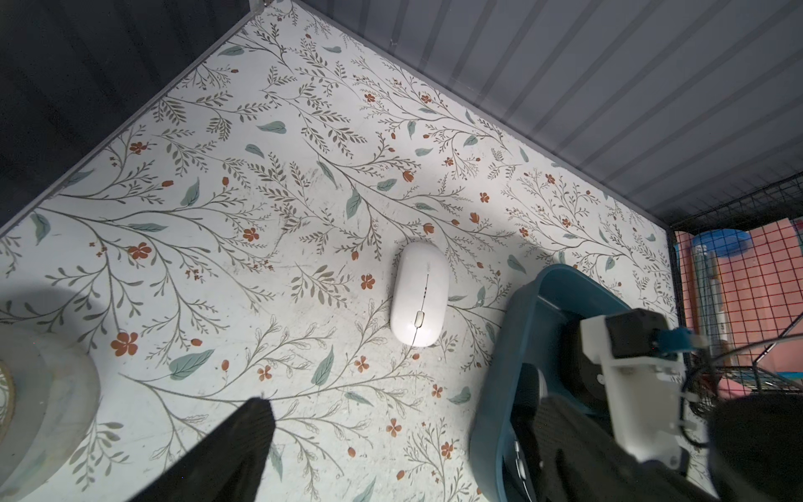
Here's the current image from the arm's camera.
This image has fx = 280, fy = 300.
Depth to the white mouse, please. Tell me briefly.
Around 11.8 inches.
Is the breadth of the white mouse smaller than 4 inches?
yep
